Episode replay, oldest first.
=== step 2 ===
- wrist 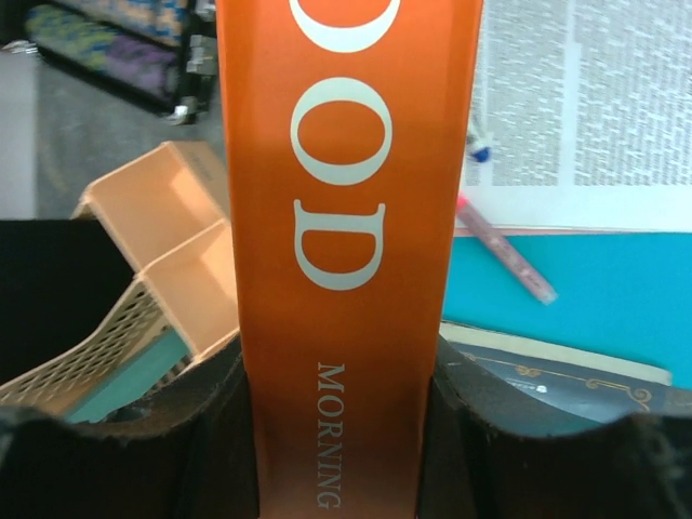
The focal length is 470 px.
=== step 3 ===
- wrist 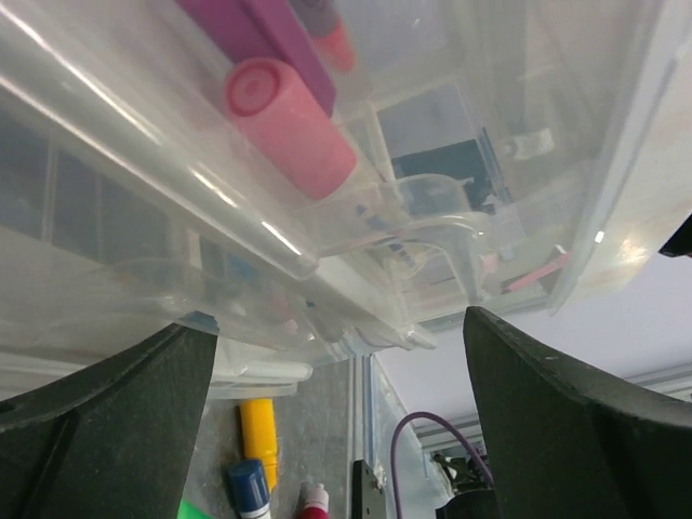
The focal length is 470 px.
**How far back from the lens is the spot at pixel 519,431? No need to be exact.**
10 centimetres.

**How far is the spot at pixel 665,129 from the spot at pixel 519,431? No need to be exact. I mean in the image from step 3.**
7 centimetres

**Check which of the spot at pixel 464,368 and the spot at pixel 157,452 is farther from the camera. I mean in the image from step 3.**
Probably the spot at pixel 464,368.

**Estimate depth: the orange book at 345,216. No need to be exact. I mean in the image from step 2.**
8 centimetres or so.

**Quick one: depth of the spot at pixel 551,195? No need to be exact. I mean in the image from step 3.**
It's about 11 centimetres away.

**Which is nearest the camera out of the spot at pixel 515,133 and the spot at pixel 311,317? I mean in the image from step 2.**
That would be the spot at pixel 311,317.

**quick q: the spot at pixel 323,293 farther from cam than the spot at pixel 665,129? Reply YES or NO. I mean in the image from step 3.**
YES.

